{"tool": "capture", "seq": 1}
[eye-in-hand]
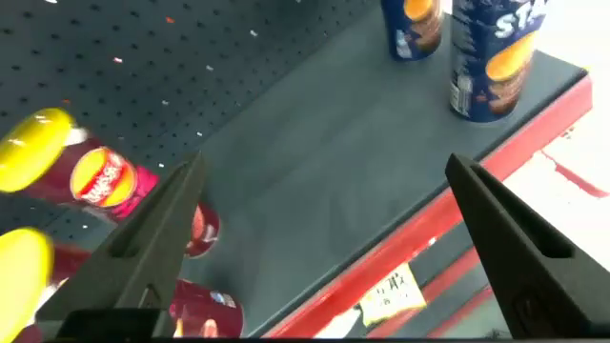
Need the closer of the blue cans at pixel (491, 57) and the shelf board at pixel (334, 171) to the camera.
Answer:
The blue cans
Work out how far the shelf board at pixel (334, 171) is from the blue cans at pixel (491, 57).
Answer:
0.184 m
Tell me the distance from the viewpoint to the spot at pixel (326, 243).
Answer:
0.320 m
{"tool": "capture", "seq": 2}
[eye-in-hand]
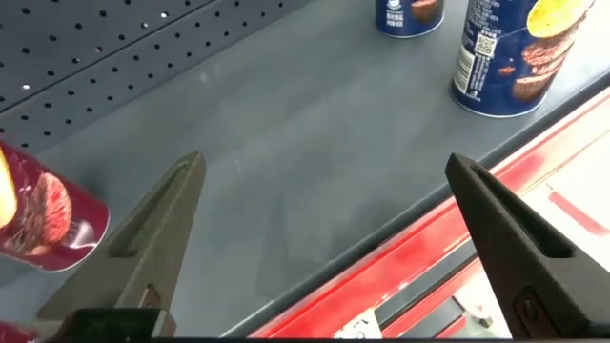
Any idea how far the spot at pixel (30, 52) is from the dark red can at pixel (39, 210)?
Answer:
0.175 m
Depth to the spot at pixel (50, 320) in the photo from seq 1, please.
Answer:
0.063 m
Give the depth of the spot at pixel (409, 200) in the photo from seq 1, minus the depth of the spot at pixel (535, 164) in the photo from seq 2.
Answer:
0.096 m
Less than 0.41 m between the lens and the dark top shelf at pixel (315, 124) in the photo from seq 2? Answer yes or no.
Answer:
Yes
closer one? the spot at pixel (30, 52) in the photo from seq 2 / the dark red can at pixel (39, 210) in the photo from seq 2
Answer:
The dark red can at pixel (39, 210) in the photo from seq 2
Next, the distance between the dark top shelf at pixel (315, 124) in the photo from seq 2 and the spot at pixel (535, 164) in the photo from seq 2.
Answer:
0.160 m
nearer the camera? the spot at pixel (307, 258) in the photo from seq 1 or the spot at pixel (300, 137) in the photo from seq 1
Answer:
The spot at pixel (307, 258) in the photo from seq 1
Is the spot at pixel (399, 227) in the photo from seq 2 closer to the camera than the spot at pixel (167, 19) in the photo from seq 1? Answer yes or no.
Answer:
Yes
